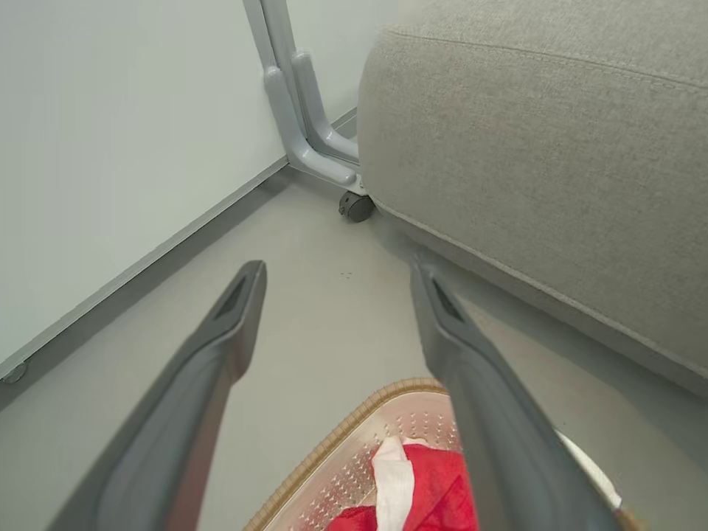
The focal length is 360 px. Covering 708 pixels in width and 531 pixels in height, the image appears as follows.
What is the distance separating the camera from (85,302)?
0.51 metres

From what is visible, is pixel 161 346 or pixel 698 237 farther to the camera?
pixel 161 346

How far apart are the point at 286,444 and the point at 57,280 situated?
380mm

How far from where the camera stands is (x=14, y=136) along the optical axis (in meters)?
0.36

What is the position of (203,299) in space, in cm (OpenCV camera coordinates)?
(-24.6, 5.5, 57.8)

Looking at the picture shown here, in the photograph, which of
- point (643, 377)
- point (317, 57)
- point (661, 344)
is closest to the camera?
point (661, 344)

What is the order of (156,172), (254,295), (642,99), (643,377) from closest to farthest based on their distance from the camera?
(254,295) → (642,99) → (643,377) → (156,172)

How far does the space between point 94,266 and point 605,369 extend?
0.69m

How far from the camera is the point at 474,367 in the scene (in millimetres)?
74

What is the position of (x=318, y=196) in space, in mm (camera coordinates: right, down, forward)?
(-69, -136, 705)

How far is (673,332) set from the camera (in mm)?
318

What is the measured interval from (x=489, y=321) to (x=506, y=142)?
0.857 feet

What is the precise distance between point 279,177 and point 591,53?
595mm

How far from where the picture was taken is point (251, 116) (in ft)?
1.95

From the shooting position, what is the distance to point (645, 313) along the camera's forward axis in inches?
12.82

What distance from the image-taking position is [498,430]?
0.208 feet

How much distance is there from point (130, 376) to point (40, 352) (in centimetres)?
19.1

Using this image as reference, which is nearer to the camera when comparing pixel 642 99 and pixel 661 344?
pixel 642 99

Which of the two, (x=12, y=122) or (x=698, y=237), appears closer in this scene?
(x=698, y=237)

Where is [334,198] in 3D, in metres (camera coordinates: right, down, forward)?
(-0.037, -0.131, 0.696)

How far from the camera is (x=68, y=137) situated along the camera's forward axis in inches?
15.86

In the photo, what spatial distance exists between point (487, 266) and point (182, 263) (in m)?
0.51

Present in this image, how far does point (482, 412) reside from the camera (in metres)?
0.07
